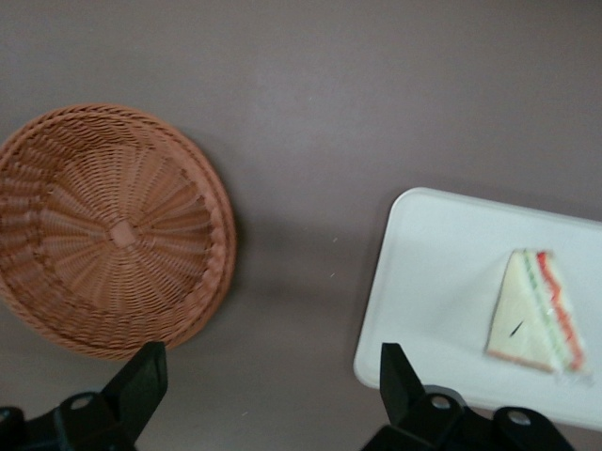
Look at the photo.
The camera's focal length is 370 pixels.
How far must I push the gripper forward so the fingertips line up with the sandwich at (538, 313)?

22.6 cm.

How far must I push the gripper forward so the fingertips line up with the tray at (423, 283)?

29.1 cm.

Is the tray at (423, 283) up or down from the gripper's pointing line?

Down.

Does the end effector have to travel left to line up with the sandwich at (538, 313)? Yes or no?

No.

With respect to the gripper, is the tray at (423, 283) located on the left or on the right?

Right.

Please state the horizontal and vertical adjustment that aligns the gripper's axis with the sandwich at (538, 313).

27.3 cm to the right, then 7.8 cm down.

